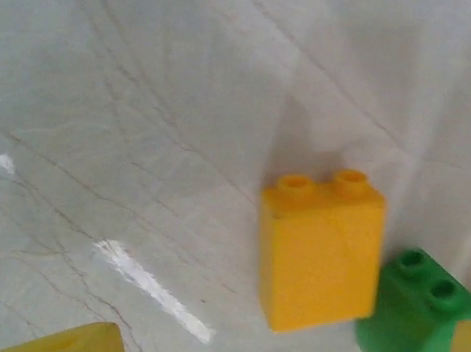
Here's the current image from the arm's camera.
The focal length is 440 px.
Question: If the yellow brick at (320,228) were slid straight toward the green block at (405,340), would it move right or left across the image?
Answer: right

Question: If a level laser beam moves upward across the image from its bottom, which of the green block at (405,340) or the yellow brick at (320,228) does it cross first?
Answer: the green block

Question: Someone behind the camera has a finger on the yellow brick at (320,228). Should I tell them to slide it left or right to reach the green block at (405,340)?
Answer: right

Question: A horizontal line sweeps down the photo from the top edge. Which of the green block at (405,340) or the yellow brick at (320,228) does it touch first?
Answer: the yellow brick

